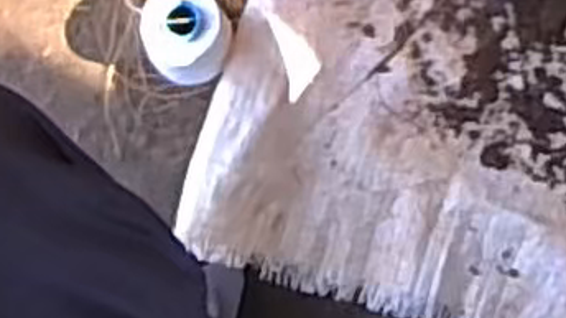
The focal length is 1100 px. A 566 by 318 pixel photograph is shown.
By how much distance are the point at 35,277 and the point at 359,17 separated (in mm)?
455

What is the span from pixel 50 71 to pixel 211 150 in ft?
0.462

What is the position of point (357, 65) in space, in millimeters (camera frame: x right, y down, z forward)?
(52, -65, 761)

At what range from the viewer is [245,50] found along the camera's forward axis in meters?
0.724

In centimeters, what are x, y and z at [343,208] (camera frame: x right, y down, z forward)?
(4.2, 3.4, 76.3)

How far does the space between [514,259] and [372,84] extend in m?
0.154

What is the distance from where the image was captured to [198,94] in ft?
2.539

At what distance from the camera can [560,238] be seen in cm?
74.1

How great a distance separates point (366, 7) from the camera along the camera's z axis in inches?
29.85

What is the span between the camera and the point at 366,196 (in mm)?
761

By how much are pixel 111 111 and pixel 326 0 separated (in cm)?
16.6

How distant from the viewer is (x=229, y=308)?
2.349 feet

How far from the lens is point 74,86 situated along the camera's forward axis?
2.521 feet

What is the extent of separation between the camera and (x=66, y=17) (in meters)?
0.770

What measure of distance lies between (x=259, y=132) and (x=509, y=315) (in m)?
0.212

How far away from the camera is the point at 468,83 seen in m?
0.763

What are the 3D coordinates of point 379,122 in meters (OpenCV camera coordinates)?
(0.067, -0.025, 0.762)

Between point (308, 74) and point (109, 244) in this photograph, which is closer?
point (109, 244)

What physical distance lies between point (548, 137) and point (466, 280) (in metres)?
0.116

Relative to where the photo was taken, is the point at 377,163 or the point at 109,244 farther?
the point at 377,163
